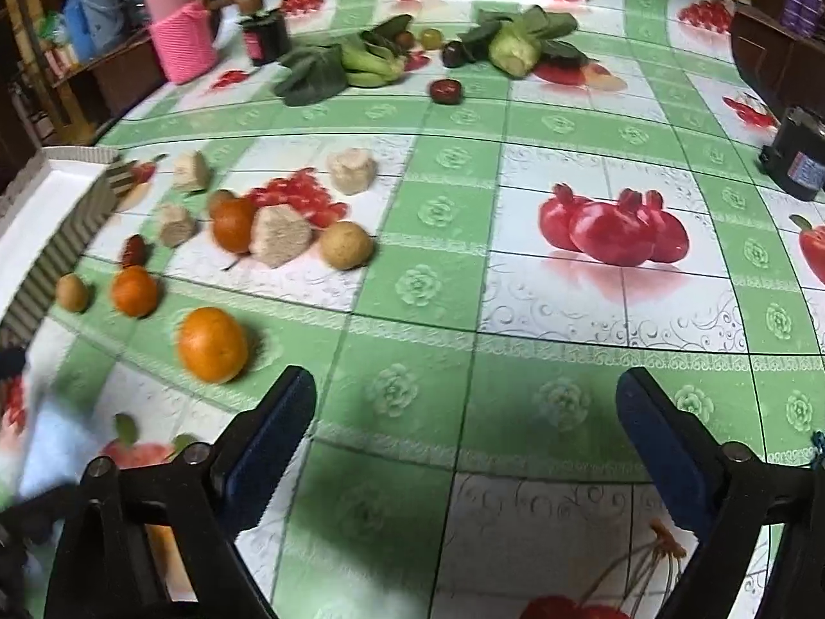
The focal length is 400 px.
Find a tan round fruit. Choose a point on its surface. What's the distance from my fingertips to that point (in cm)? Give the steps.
Where the fingertips would meet: pixel (468, 369), depth ≈ 12.9 cm
Tan round fruit: pixel (346, 244), depth ≈ 17.5 cm
Forward = object depth - fingertip depth = 17.5 - 12.9 = 4.6 cm
Right of the fingertips ≈ -5.6 cm
Down from the fingertips ≈ -4.3 cm
Total distance = sqrt(forward^2 + right^2 + down^2) = sqrt(4.6^2 + (-5.6)^2 + (-4.3)^2) = 8.4 cm
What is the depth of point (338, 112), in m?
0.287
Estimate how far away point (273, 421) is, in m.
0.080
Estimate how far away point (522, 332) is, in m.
0.166
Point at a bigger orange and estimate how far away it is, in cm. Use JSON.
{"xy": [210, 340], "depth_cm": 13.3}
